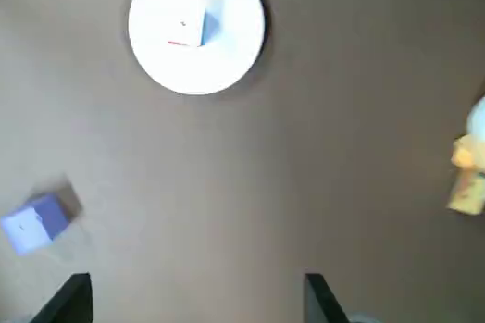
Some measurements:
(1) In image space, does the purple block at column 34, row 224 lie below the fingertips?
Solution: No
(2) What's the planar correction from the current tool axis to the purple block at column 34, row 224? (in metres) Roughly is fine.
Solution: Left by 0.26 metres; down by 0.09 metres
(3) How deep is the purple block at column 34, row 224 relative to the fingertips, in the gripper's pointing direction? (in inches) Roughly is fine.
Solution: 14 inches
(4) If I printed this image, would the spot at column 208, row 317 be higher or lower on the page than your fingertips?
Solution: Lower
